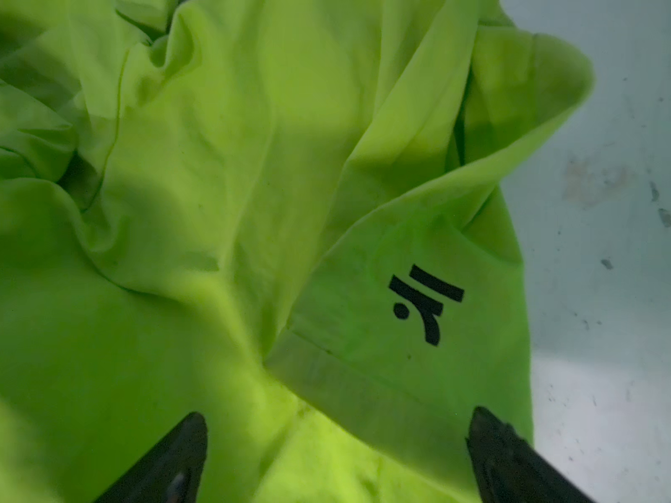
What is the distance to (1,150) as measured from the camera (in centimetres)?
16.3

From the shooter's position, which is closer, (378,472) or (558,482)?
(558,482)

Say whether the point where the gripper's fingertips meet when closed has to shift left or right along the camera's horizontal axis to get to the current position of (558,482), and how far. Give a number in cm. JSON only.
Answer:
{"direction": "right", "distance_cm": 5.2}

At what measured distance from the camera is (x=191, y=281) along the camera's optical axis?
6.33 inches

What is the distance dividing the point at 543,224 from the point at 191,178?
0.195m

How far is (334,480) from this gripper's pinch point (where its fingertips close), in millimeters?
81

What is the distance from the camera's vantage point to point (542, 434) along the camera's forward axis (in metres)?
0.136

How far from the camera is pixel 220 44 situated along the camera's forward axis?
165 mm

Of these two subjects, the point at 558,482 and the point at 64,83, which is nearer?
the point at 558,482

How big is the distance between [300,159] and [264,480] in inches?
6.54

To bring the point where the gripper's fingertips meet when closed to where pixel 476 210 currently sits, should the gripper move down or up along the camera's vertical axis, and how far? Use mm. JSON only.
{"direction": "up", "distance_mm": 72}

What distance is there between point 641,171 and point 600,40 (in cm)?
6.4

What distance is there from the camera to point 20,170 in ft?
0.555

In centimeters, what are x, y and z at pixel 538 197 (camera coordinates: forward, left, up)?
(14.3, -10.1, 2.5)

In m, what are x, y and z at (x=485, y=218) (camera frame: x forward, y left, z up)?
(0.138, -0.072, 0.015)

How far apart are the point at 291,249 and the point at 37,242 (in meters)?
0.152

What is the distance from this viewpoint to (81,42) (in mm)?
177

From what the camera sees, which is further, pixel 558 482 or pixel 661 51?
pixel 661 51

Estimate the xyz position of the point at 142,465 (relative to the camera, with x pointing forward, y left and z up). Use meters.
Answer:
(0.067, 0.048, -0.049)

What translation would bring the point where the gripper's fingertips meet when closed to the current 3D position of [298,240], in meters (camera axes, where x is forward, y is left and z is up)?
(0.064, 0.018, 0.058)

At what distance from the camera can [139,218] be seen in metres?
0.173

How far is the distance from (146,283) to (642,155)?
269 millimetres

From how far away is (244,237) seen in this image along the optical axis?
0.525ft

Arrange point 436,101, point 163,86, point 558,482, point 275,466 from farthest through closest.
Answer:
1. point 163,86
2. point 275,466
3. point 436,101
4. point 558,482

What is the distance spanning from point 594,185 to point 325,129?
13.7 centimetres

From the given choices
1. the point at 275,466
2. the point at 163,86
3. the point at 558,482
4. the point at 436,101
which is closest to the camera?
the point at 558,482

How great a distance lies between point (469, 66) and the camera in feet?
0.423
